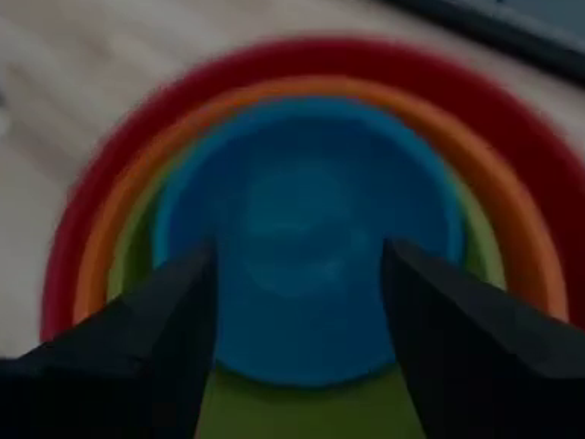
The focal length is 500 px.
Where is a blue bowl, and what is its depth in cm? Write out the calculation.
Position in the image: (312, 180)
Endpoints: (219, 360), (386, 114)
Apparent size = √((386 − 219)² + (360 − 114)²) = 297 px
Physical size ≈ 14.5 cm
Distance = focal length × physical size / apparent size = 500 × 14.5 / 297 = 24.4 cm
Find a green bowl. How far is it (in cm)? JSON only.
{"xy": [251, 409], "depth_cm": 23.6}
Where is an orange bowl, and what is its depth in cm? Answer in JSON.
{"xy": [531, 258], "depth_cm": 22.3}
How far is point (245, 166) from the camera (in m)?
0.264
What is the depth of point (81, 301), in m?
0.239
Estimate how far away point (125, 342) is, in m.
0.062
